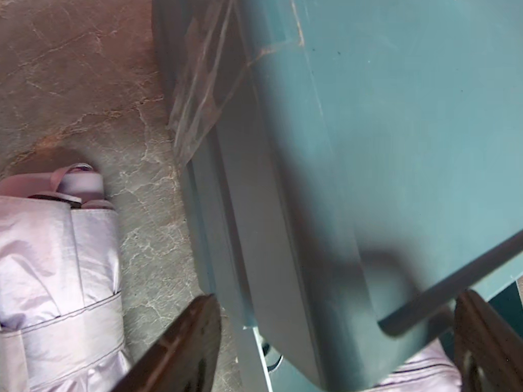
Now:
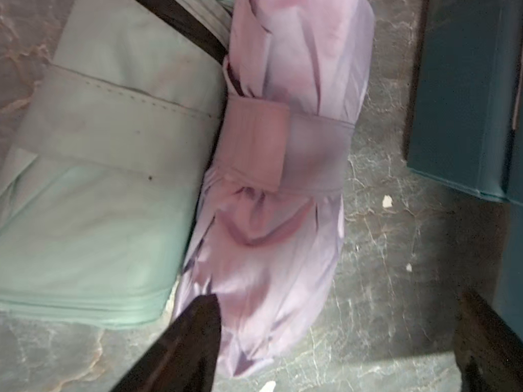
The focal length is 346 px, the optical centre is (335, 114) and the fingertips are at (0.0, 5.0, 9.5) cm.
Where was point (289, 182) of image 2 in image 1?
[47, 379]
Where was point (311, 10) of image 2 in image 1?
[24, 251]
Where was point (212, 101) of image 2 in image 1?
out of view
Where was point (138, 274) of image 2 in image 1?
out of view
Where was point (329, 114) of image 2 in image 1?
[71, 309]
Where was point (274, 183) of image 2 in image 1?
[26, 391]
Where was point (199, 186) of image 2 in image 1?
out of view
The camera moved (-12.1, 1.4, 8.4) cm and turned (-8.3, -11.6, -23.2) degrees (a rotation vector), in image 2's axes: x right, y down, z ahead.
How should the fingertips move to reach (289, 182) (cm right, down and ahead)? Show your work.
Same point in image 1: (47, 379)
Lens distortion: small
Without the rotation = (47, 379) rotated by (8.3, 11.6, 23.2) degrees = (109, 186)
Shift in x = 109 - 289 = -180 px
Pixels from centre = 109 - 335 = -226 px
Depth = (focal length · move right - pixels from centre · move ahead) / shift = (346 · (-12.1) - (-226) · 8.4) / (-180) = (-4186.6 - (-1898.4)) / (-180) = -2288.2 / (-180) = 12.7 cm
Right of the camera ≈ -1.7 cm
Down from the camera ≈ 2.3 cm
Offset = (right, down, depth) - fingertips = (-1.7, 2.3, 12.7) - (0.0, 5.0, 9.5) = (-1.7, -2.7, 3.2) cm
Is that point where the fingertips would close? no
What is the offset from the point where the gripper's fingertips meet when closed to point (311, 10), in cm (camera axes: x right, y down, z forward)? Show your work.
Same point in image 1: (24, 251)
Lens distortion: small
Without the rotation = (24, 251) rotated by (8.3, 11.6, 23.2) degrees = (122, 84)
Shift in x = 122 - 311 = -189 px
Pixels from centre = 122 - 335 = -213 px
Depth = (focal length · move right - pixels from centre · move ahead) / shift = (346 · (-12.1) - (-213) · 8.4) / (-189) = (-4186.6 - (-1789.2)) / (-189) = -2397.4 / (-189) = 12.7 cm
Right of the camera ≈ -0.9 cm
Down from the camera ≈ -3.6 cm
Offset = (right, down, depth) - fingertips = (-0.9, -3.6, 12.7) - (0.0, 5.0, 9.5) = (-0.9, -8.6, 3.2) cm
Is that point where the fingertips would close? no
